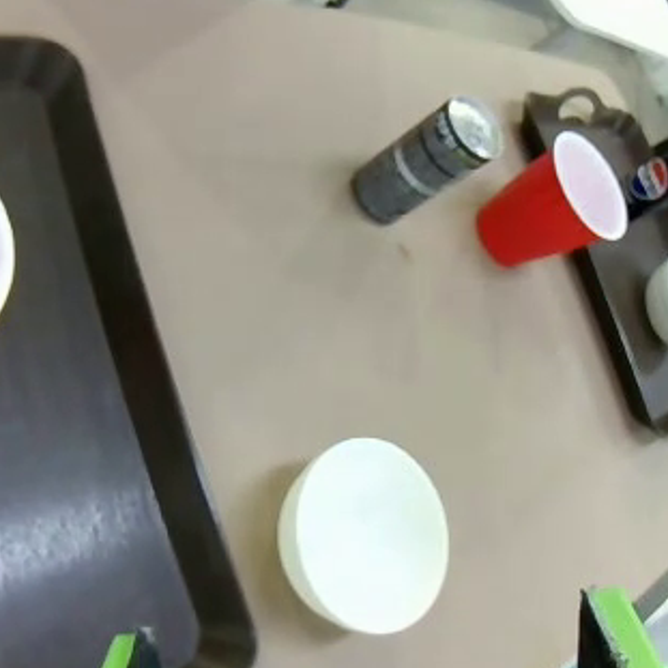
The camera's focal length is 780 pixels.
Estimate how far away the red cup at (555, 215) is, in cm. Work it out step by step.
Actual size: about 8.0 cm
Edge pixels: (518, 176), (585, 246)
Size in the image = sqrt((585 - 518)^2 + (246 - 176)^2) = 97 px
Depth = focal length * actual size / size in the image = 780 * 8.0 / 97 = 64.3 cm
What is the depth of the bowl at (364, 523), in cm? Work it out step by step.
Actual size: about 11.1 cm
Edge pixels: (364, 439), (364, 632)
Size in the image = 632 - 439 = 193 px
Depth = focal length * actual size / size in the image = 780 * 11.1 / 193 = 44.9 cm
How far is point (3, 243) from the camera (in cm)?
28.0
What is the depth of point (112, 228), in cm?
42.1
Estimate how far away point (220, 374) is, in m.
0.463
